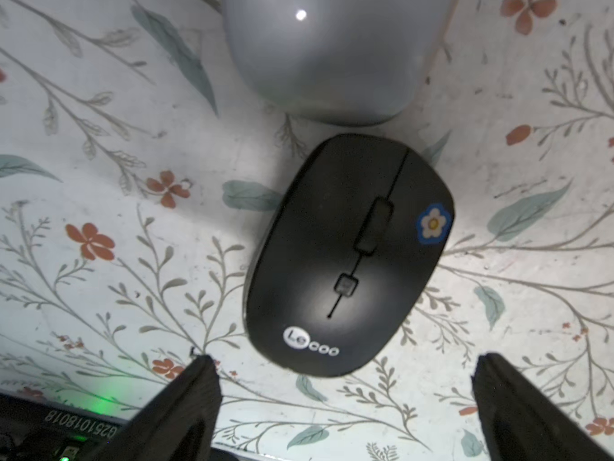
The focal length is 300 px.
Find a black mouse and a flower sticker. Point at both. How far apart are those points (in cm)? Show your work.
Black mouse: pixel (352, 247), depth ≈ 9.3 cm
Flower sticker: pixel (433, 222), depth ≈ 9.6 cm
Gap across the image ≈ 2.7 cm
Depth gap = 9.6 - 9.3 = 0.3 cm
Straight-line distance = √(gap across the image² + depth gap²) = √(2.7² + 0.3²) = 2.7 cm
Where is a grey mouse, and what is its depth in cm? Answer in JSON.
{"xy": [355, 73], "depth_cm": 8.0}
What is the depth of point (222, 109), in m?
0.101
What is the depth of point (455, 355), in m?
0.149
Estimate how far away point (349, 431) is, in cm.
18.1
